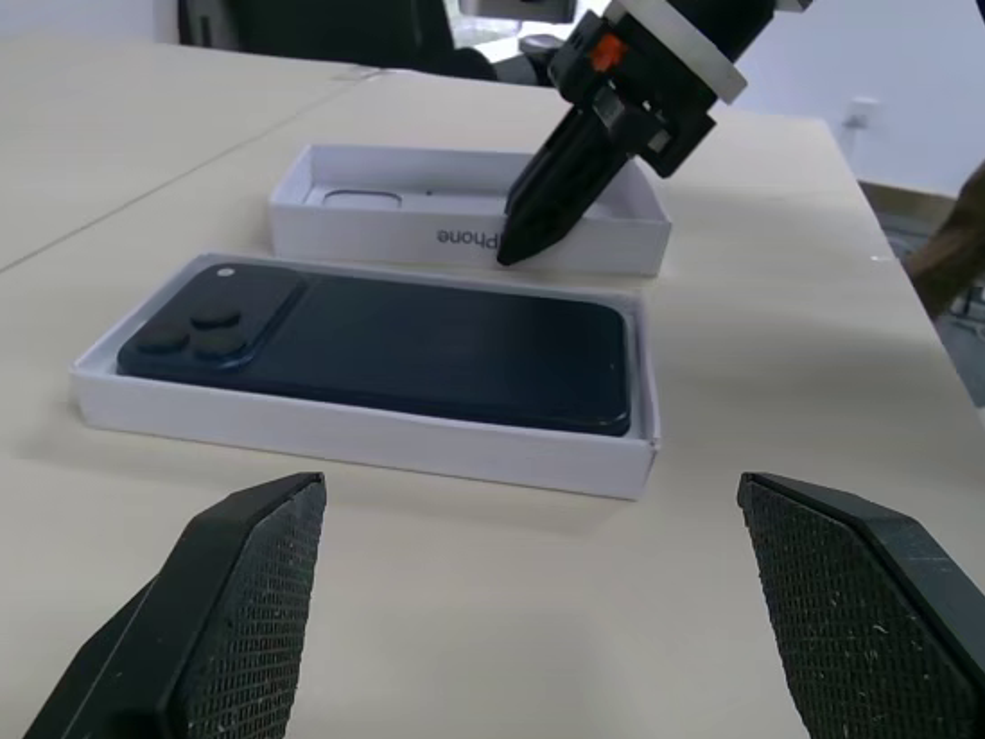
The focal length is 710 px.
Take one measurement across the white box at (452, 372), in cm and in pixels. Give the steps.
Real size ≈ 17.4 cm
Opposite edges: (112, 330), (655, 397)
Size in pixels = √((655 - 112)² + (397 - 330)²) = 547 px
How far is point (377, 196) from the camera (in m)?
0.385
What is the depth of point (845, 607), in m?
0.075
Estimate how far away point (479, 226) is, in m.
0.314
